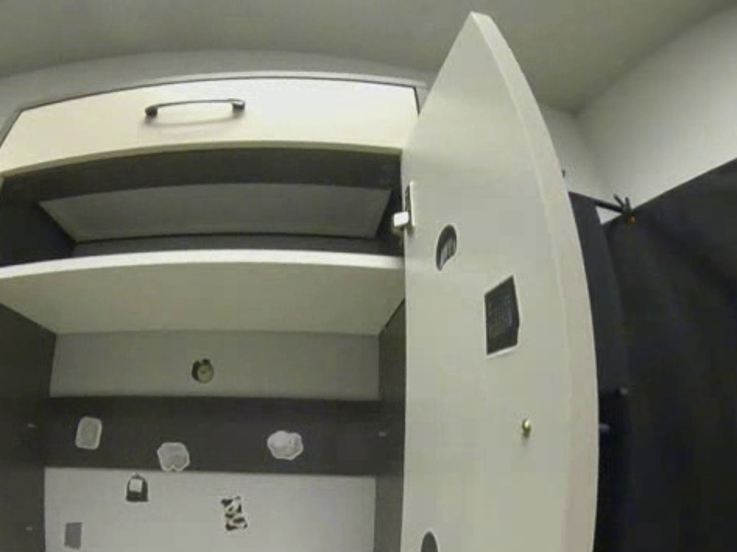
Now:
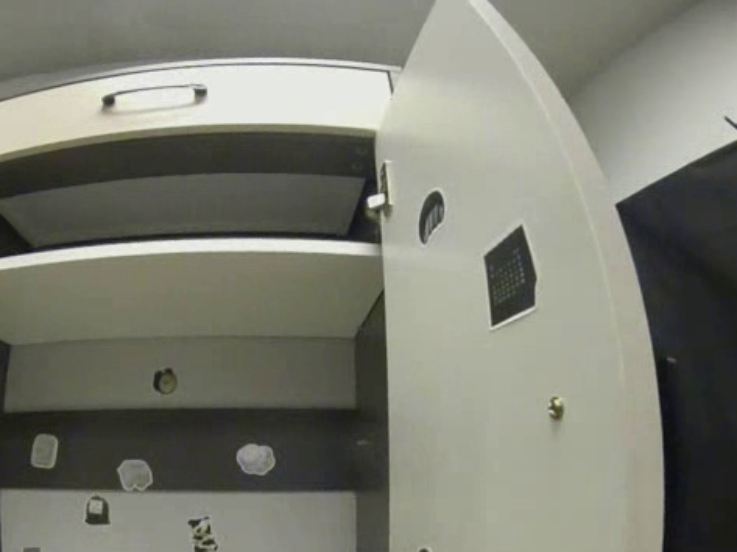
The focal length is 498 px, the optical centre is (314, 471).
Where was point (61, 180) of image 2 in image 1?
[122, 185]
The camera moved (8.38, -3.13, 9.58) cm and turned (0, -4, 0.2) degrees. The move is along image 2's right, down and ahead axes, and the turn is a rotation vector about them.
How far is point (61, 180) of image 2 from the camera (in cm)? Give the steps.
In image 1: (122, 185)
Lens distortion: too large to triangulate
Depth ≈ 44.2 cm
